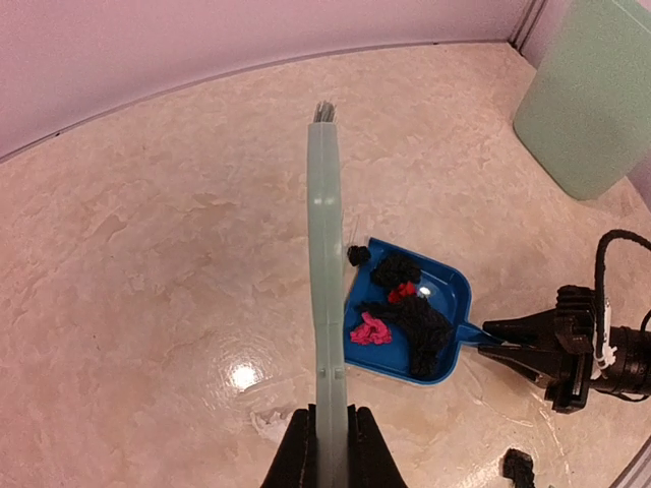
Query: The green brush at (327, 254) is how far from the camera? In inches, please.
Result: 4.0 inches
Query: Which is the closer of the two, the spot at pixel (515, 372) or the spot at pixel (510, 245)?
Result: the spot at pixel (515, 372)
Query: What is the true 3D distance from the spot at pixel (205, 234) to the green brush at (327, 254)? In inches, please.
Result: 10.9 inches
Query: Need to know the nearer one: the spot at pixel (74, 446) or the spot at pixel (84, 95).
Result: the spot at pixel (74, 446)
Query: Which is farther out, the spot at pixel (258, 60) or the spot at pixel (116, 153)?
Result: the spot at pixel (258, 60)
Query: What's the distance from my viewpoint to the spot at pixel (205, 234)? In inches, please.
Result: 13.8 inches
